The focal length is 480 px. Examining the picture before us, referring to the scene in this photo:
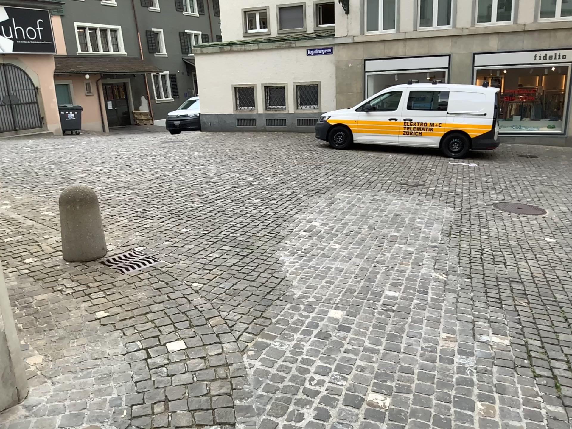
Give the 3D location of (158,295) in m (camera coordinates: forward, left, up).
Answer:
(3.68, 0.95, -0.62)

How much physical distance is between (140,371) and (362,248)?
2854mm

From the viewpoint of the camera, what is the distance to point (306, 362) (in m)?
2.82

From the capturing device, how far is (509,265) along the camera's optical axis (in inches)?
183

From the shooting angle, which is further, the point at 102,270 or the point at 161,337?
the point at 102,270

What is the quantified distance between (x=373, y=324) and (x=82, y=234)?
2.78 meters

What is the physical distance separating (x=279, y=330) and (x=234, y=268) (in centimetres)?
120

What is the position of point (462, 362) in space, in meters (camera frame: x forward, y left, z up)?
(2.88, -1.10, -0.89)

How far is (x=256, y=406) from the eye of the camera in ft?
7.89

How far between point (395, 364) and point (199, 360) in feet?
3.83

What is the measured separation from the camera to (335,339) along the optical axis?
122 inches

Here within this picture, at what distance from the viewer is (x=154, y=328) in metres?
3.17

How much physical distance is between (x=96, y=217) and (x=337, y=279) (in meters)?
2.32

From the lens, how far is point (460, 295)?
390 centimetres

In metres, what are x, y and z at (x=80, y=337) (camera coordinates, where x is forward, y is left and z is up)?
(3.05, 1.28, -0.79)

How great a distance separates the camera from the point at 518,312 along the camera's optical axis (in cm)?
361

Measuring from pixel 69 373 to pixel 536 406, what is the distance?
8.26ft

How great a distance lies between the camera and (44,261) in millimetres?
4371

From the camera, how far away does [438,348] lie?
3021 millimetres
